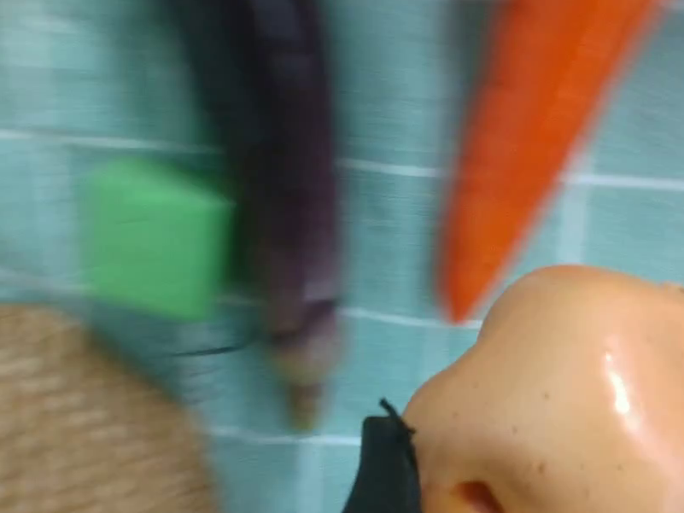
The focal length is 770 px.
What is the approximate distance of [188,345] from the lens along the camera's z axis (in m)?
0.25

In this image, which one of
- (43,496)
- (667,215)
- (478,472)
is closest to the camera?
(478,472)

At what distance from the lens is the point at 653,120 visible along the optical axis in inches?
8.65

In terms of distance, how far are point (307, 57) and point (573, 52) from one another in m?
0.06

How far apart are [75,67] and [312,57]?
80 mm

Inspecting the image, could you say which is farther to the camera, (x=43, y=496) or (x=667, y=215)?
(x=667, y=215)

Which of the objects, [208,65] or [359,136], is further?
[359,136]

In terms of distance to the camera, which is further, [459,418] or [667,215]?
[667,215]

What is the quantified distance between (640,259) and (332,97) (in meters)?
0.10

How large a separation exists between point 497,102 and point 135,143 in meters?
0.11

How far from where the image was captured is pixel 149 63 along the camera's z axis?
227mm

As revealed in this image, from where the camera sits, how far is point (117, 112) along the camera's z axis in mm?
233

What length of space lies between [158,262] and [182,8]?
2.63 inches

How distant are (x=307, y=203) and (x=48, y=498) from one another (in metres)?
0.10

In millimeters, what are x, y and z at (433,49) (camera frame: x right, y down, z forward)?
(26, -58, 219)

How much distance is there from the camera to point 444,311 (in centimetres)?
23.9

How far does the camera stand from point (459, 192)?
223 millimetres

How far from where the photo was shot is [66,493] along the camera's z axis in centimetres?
19.7

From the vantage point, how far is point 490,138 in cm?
20.9

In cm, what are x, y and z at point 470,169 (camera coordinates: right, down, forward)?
(3.6, -2.4, 21.8)

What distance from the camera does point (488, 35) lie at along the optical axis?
0.22m

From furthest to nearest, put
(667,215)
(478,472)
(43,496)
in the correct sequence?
(667,215), (43,496), (478,472)

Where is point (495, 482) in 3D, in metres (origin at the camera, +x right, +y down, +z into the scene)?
(0.018, 0.027, 0.092)
